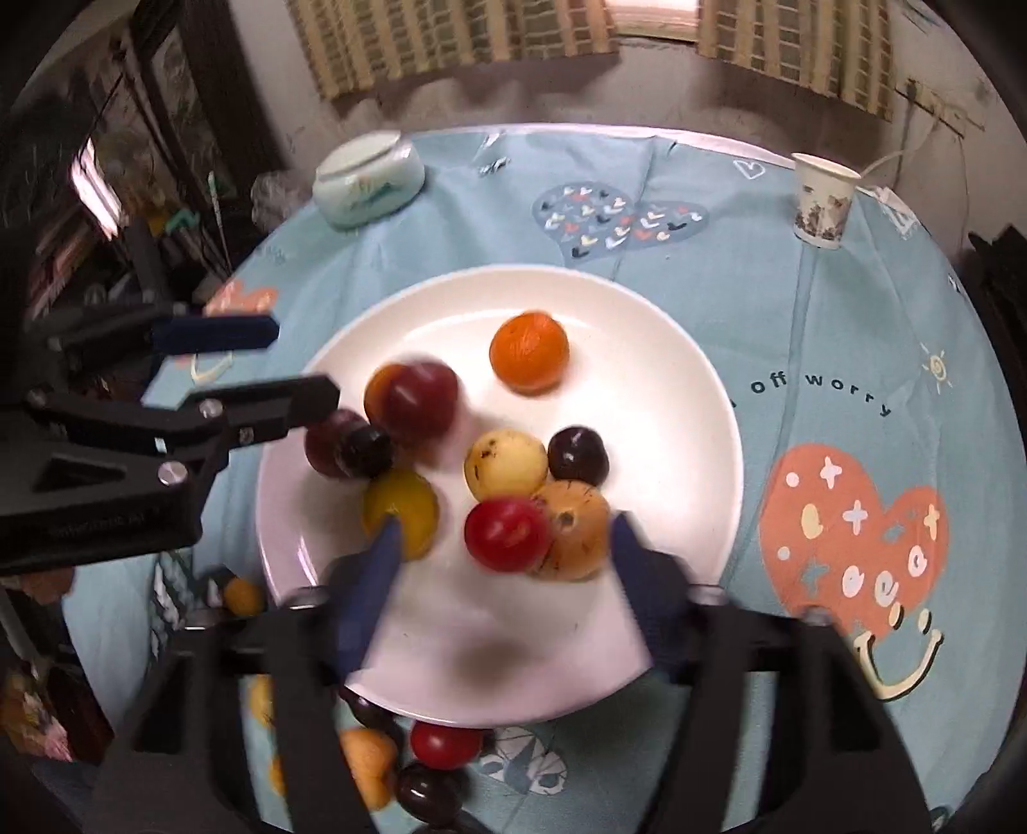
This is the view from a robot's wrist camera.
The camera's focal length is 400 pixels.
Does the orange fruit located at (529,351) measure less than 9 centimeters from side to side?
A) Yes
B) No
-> A
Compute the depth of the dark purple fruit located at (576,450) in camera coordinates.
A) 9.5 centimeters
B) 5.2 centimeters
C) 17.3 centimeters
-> C
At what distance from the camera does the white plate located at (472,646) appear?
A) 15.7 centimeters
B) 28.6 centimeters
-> A
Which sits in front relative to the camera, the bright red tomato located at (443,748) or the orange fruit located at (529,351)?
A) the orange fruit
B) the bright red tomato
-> B
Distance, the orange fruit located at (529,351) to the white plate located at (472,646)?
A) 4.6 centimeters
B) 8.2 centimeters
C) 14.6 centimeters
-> C
